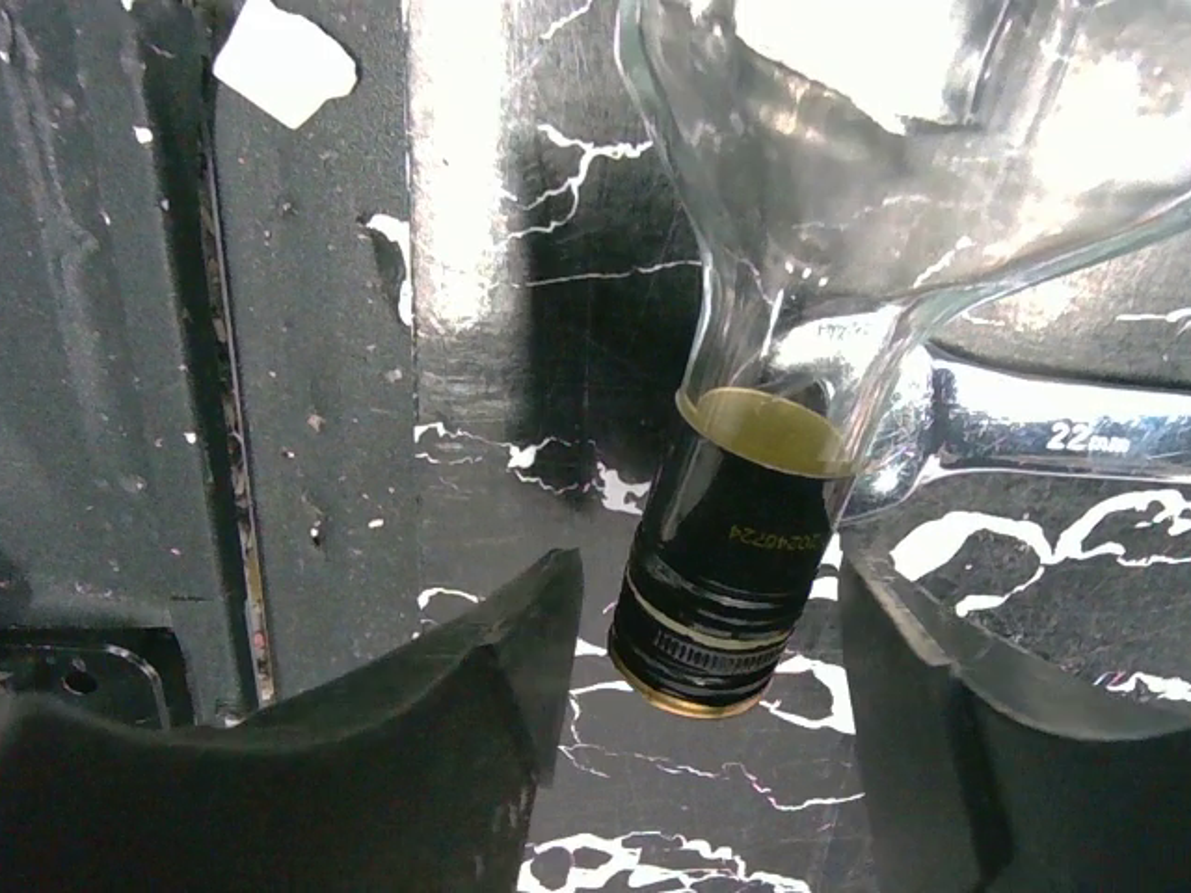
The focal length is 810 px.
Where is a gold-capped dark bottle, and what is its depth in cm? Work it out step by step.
Pixel: (752, 484)
Edges: (677, 713), (779, 396)
Apparent size = √((779 − 677)² + (713 − 396)²) = 333 px
Real size ≈ 5.1 cm
Depth = focal length × real size ÷ apparent size = 810 × 5.1 ÷ 333 = 12.4 cm
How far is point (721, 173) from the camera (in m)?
0.123
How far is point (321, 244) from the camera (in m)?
0.140
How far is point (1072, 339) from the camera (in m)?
0.153
